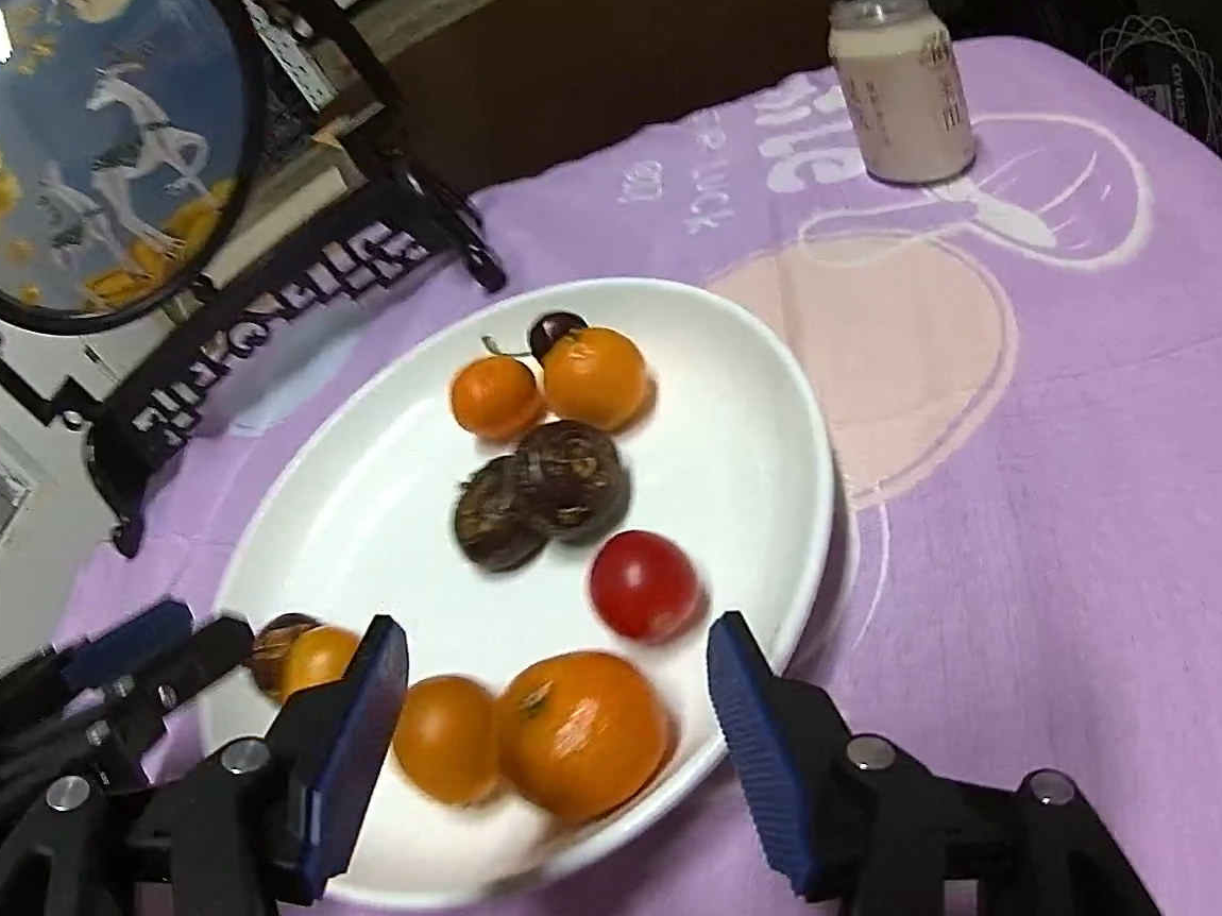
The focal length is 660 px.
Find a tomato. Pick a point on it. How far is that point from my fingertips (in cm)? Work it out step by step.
Where the fingertips would meet: pixel (568, 642), depth ~ 12.9 cm
Tomato: pixel (642, 586), depth ~ 17.2 cm
Forward = object depth - fingertip depth = 17.2 - 12.9 = 4.3 cm
Right of the fingertips ~ 2.0 cm
Down from the fingertips ~ -0.4 cm
Distance = sqrt(forward**2 + right**2 + down**2) = sqrt(4.3**2 + 2.0**2 + (-0.4)**2) = 4.8 cm
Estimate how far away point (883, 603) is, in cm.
16.3
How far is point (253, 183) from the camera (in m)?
0.392
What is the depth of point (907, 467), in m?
0.185
